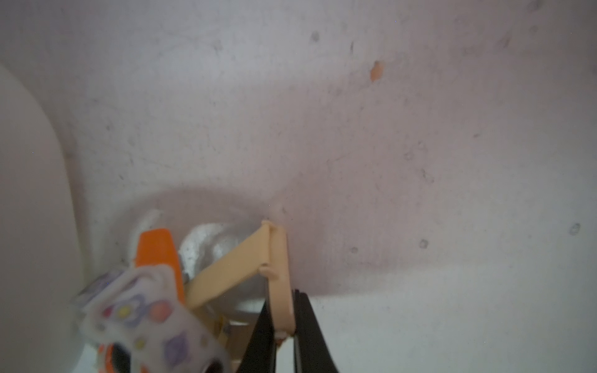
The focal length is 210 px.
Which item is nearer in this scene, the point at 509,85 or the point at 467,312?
the point at 509,85

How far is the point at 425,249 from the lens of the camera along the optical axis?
0.100 metres

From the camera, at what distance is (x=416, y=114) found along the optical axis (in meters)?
0.084

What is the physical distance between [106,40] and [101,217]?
61 millimetres

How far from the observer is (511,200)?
96mm

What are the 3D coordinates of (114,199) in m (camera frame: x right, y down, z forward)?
(-0.070, 0.005, 0.083)

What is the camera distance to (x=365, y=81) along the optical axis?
3.15 inches

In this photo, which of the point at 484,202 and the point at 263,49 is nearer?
the point at 263,49

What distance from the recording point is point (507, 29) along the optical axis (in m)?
0.079

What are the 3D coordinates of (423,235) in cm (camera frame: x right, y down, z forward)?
(6.2, 2.2, 9.8)

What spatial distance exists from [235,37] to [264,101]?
2.2cm

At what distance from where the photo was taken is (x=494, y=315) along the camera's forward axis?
4.45 inches

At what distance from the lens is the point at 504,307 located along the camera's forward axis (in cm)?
11.2

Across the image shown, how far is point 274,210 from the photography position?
0.091 meters

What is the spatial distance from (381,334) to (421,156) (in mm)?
89

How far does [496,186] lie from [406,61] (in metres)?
0.068

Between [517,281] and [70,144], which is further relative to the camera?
[517,281]
